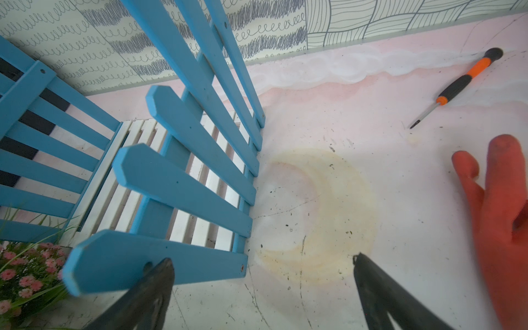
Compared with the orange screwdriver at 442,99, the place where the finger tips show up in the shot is lower.
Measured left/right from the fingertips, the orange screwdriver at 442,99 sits 8.5 in right.
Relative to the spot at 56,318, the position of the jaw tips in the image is higher.
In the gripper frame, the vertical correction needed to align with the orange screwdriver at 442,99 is 2.0 in up.
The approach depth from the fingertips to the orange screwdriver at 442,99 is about 6.6 in.
